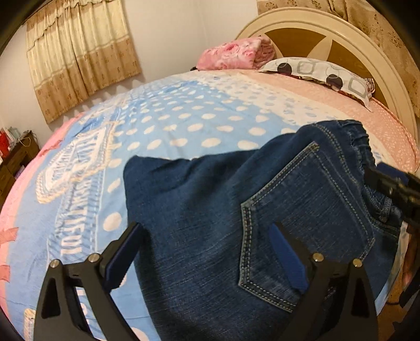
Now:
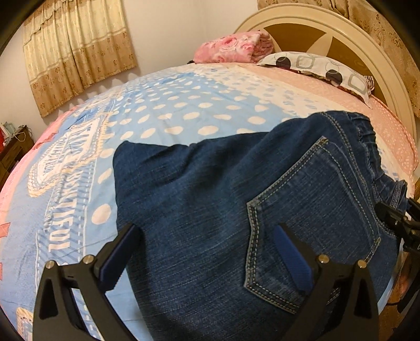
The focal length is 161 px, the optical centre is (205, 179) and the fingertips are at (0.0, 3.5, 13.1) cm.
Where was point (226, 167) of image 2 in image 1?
[224, 178]
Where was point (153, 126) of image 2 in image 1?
[159, 138]
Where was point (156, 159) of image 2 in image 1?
[162, 170]
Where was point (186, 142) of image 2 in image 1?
[189, 156]
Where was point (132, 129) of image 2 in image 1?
[138, 140]
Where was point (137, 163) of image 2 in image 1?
[144, 173]
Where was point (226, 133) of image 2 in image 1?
[227, 146]
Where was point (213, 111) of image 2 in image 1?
[215, 123]
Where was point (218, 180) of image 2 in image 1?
[216, 189]
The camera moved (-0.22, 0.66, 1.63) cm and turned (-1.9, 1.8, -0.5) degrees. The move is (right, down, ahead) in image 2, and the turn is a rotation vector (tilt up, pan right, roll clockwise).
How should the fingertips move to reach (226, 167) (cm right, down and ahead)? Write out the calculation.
Same point in image 1: (224, 178)
Lens distortion: small
With the camera's turn undone = (224, 178) rotated by (1.9, -1.8, 0.5) degrees = (219, 173)
Parallax in x = 219 - 226 = -7 px, too small to triangulate
Estimated depth ≈ 14.3 cm
Right of the camera = (x - centre x) × depth / focal length = (226 - 205) × 14.3 / 161 = 1.9 cm
Down from the camera = (y - centre y) × depth / focal length = (167 - 179) × 14.3 / 161 = -1.1 cm
From the fingertips = (right, down, depth) - fingertips = (1.9, -1.1, 14.3) - (0.0, 3.5, 13.1) = (1.9, -4.6, 1.2) cm
Is that point where the fingertips would close? no
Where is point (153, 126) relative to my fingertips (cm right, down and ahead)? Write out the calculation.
Same point in image 1: (159, 138)
Lens distortion: small
With the camera's turn undone = (159, 138) rotated by (1.9, -1.8, 0.5) degrees = (153, 131)
Parallax in y = 131 - 126 = 5 px, too small to triangulate
Estimated depth ≈ 28.3 cm
Right of the camera ≈ -9.8 cm
Down from the camera ≈ -10.0 cm
From the fingertips = (right, down, depth) - fingertips = (-9.8, -10.0, 28.3) - (0.0, 3.5, 13.1) = (-9.8, -13.5, 15.2) cm
Is that point where the fingertips would close? no
